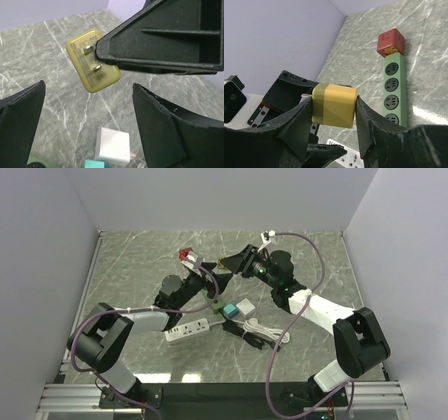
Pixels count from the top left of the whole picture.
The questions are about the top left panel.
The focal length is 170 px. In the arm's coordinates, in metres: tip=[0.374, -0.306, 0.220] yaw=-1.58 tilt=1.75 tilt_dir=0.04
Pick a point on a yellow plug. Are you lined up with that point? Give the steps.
Yellow plug: pixel (93, 60)
Spot straight below the gripper: (59, 166)
Error right in the picture ≈ -0.006 m, after correcting for the viewing angle (in raw pixels, the point is right of the landing spot)
Error up in the picture ≈ -0.015 m, after correcting for the viewing angle (in raw pixels, the point is above the landing spot)
Picture right, in the arm's axes = (cos(yaw), sin(yaw)) = (cos(-1.58), sin(-1.58)) = (-0.009, -1.000)
Picture up, in the arm's axes = (-sin(yaw), cos(yaw)) = (1.000, -0.009)
Move = error right * picture right + error up * picture up = -0.006 * (-0.009, -1.000) + (-0.015) * (1.000, -0.009) = (-0.015, 0.006) m
Target = tip + move = (0.374, -0.306) + (-0.015, 0.006) = (0.359, -0.300) m
Distance to move = sqrt((-0.015)^2 + 0.006^2) = 0.016 m
Lined up (within 0.02 m)? 0.016 < 0.02, so yes
